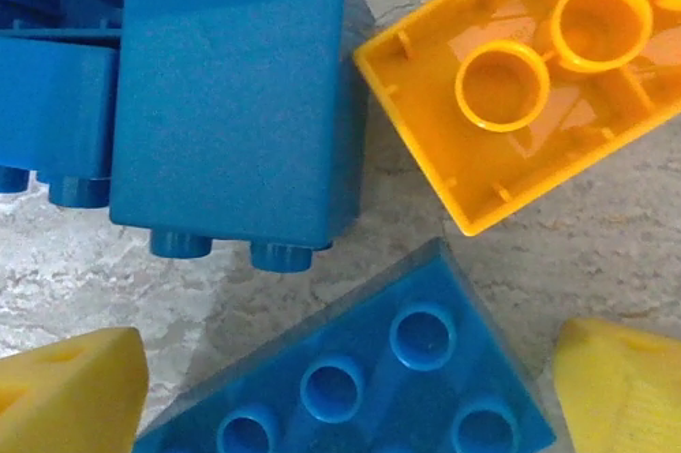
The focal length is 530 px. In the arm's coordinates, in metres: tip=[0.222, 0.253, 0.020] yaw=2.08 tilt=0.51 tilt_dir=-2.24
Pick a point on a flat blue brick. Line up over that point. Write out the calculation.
Flat blue brick: at (358, 381)
Where the gripper would land: (351, 351)
Offset right in the image ≈ 0.004 m
Offset up in the image ≈ 0.001 m
Image right, in the arm's axes = (cos(yaw), sin(yaw)) = (cos(2.08), sin(2.08)) = (-0.487, 0.873)
Image up, in the arm's axes = (-sin(yaw), cos(yaw)) = (-0.873, -0.487)
Move = offset right * image right + offset up * image up = 0.004 * (-0.487, 0.873) + 0.001 * (-0.873, -0.487) = (-0.003, 0.003) m
New position = tip + move = (0.222, 0.253) + (-0.003, 0.003) = (0.219, 0.256) m
Length of the move = sqrt((-0.003)^2 + 0.003^2) = 0.004 m
Lined up before the move (within 0.02 m)? 0.004 < 0.02, so yes
